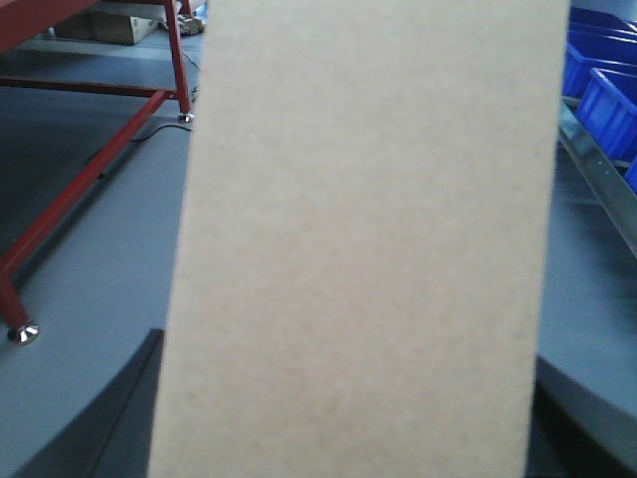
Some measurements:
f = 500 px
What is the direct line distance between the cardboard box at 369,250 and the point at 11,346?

52.1 inches

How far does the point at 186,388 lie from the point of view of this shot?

2.9 inches

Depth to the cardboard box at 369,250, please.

2.9 inches

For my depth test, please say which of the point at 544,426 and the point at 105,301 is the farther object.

the point at 105,301

